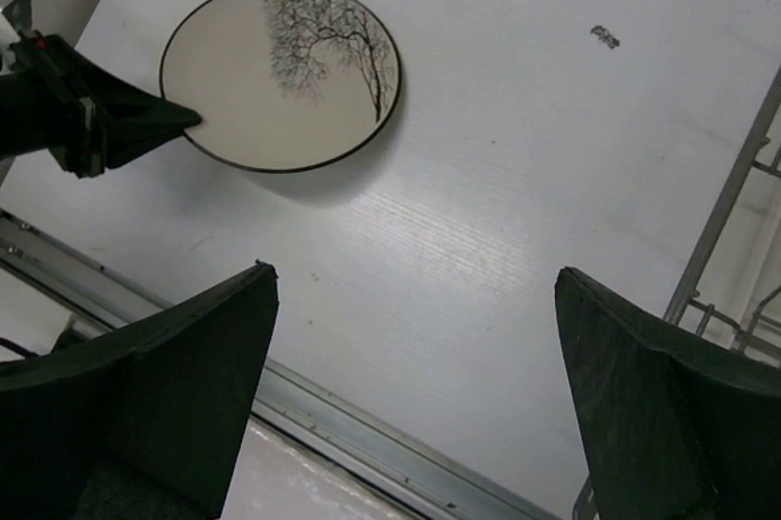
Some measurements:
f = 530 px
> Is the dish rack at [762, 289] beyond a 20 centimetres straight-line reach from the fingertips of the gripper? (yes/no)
Yes
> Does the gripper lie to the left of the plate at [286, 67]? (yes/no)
No
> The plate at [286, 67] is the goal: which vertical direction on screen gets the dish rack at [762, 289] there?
Up
